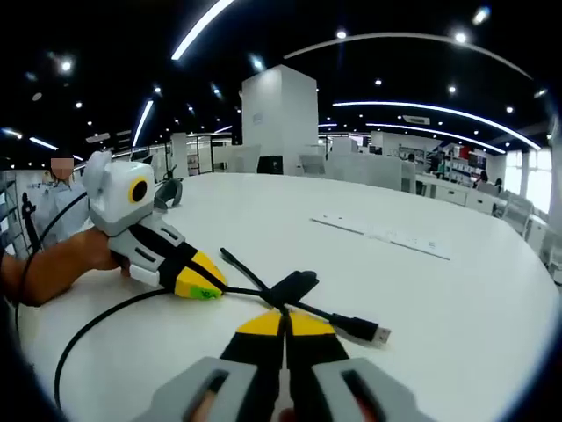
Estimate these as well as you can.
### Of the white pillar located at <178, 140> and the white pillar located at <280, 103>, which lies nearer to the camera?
the white pillar located at <280, 103>

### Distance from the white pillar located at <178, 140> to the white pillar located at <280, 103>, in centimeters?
458.4cm

